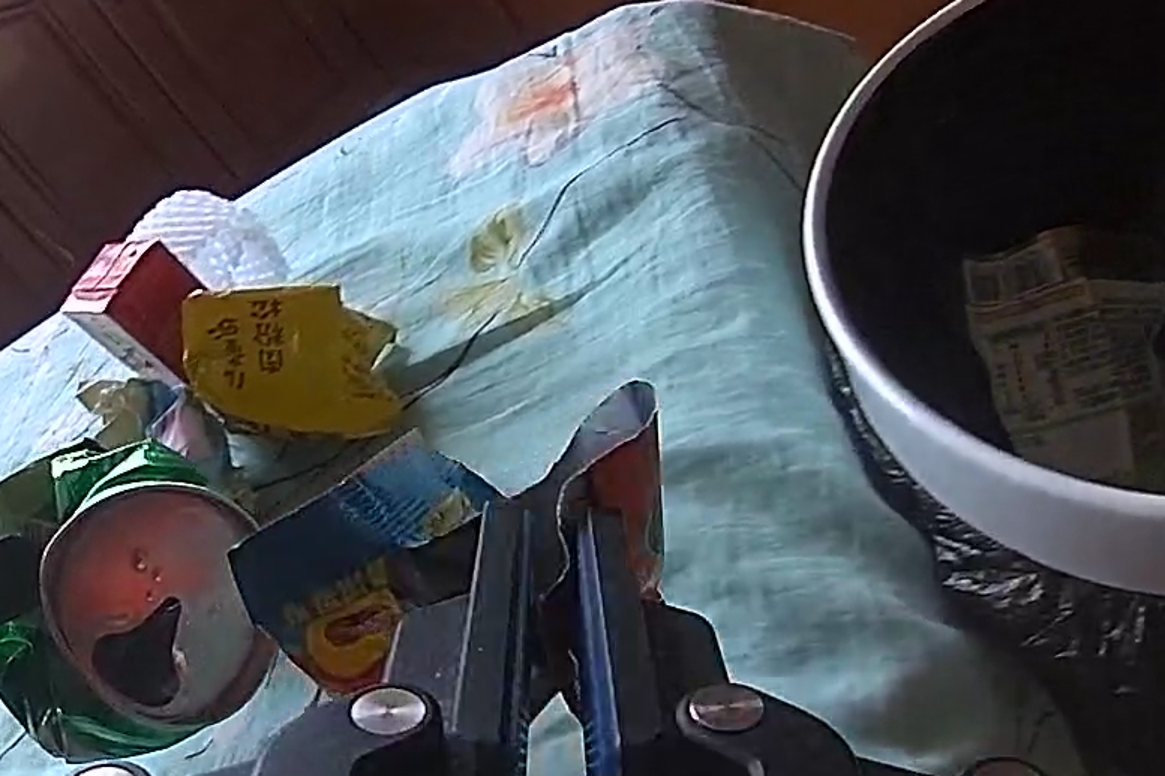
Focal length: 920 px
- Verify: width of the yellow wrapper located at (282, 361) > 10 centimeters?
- No.
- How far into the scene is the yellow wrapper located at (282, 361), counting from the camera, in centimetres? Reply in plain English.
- It's 26.9 centimeters away.
